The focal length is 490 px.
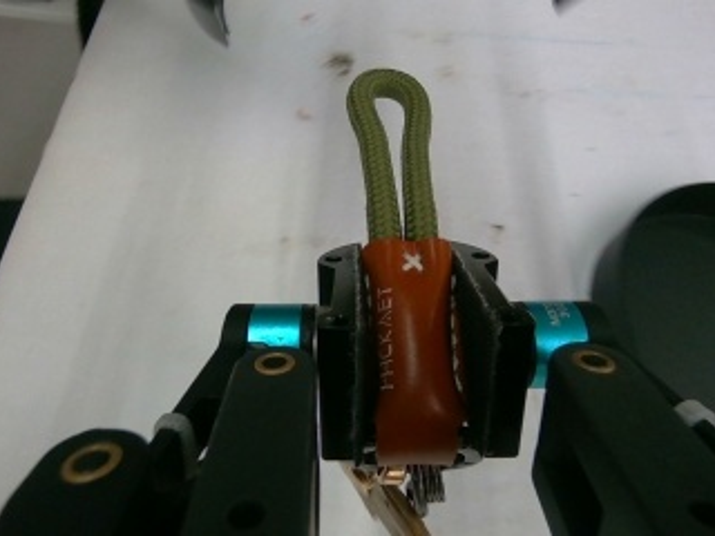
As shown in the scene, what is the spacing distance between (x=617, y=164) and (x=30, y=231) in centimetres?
34.1

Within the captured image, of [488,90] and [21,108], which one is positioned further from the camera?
[21,108]

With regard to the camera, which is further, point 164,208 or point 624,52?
point 624,52

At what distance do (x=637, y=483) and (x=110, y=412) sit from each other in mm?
210

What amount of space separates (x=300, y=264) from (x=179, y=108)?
0.439 ft

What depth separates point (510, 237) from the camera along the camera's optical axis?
27.0 centimetres

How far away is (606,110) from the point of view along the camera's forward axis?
0.330 meters

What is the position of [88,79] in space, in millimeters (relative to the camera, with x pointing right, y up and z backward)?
(-170, 119, -302)

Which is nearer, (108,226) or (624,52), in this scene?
(108,226)

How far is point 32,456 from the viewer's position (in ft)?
0.637

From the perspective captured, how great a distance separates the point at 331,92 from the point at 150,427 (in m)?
0.225

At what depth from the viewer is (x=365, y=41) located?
34.5 cm

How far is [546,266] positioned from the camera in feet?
0.863

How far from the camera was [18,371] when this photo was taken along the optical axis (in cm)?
21.0

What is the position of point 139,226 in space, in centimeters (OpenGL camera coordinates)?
(-11.5, 2.2, -25.3)

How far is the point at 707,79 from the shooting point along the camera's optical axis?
14.11 inches

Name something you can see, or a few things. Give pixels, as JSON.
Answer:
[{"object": "glossy rust-brown leather sleeve", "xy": [410, 345]}]

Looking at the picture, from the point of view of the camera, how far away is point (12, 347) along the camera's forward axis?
21.5 cm
